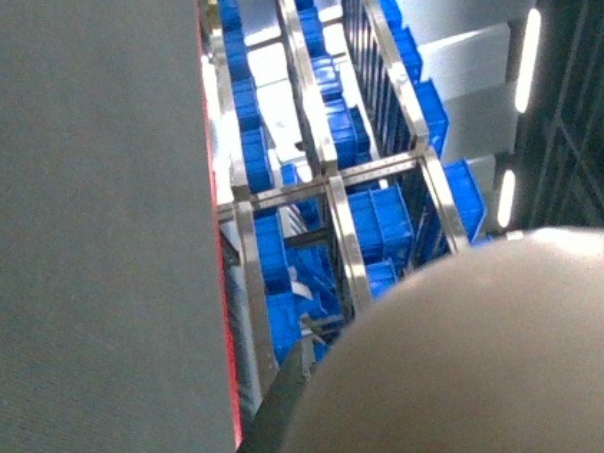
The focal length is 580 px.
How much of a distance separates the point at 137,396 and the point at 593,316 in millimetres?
451

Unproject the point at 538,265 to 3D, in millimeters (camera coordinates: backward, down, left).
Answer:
(-79, 5, -32)

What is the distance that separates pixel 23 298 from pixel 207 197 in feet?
1.663

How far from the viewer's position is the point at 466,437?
0.220ft

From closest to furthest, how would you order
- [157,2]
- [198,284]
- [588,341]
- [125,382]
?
[588,341] < [125,382] < [198,284] < [157,2]

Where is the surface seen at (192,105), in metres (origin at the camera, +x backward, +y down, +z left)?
(-0.901, -0.192, 0.171)

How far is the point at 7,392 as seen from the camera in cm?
31.5

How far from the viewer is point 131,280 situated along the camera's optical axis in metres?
0.519

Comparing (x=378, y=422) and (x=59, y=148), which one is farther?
(x=59, y=148)

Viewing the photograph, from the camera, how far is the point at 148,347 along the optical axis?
1.697 feet

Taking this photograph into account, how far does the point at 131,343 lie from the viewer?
48.5cm

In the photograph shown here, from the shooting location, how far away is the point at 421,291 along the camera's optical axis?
0.083 meters

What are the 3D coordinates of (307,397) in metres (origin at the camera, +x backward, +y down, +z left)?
(-0.086, 0.026, -0.001)

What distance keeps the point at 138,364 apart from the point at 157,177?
25.1 cm

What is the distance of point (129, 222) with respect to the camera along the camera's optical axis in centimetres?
55.0

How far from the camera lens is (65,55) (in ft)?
1.640

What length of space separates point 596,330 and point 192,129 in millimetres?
837

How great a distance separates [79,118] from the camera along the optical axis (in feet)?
1.633

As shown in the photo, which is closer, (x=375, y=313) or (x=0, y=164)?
(x=375, y=313)

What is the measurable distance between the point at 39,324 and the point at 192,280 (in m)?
0.342

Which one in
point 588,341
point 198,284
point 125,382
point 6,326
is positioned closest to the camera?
point 588,341

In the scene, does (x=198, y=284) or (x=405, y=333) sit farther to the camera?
(x=198, y=284)
